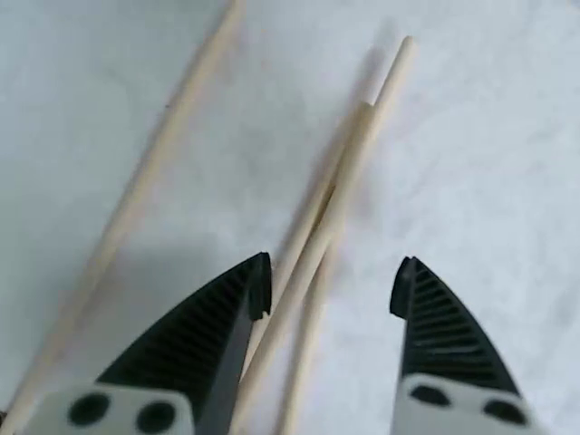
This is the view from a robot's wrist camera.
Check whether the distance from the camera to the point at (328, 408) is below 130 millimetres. No
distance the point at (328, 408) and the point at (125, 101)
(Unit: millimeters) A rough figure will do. A string stretched from the point at (328, 408) to the point at (125, 101) would measure 145 millimetres.
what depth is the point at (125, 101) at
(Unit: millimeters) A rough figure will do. The estimated depth of the point at (125, 101) from the camera is 150 millimetres.
